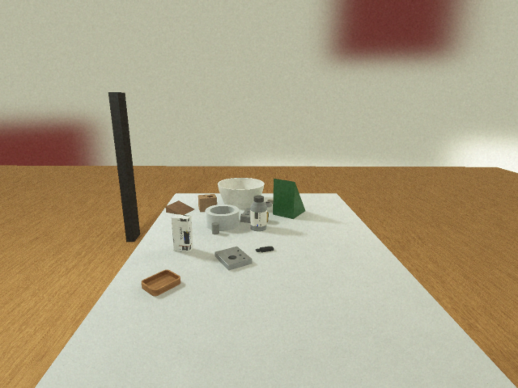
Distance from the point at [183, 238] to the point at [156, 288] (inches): 6.8
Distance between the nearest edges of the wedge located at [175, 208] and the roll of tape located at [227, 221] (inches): 4.2
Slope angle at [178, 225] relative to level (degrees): 90
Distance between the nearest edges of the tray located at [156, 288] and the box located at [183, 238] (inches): 4.4
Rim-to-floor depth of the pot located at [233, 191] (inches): 2.8
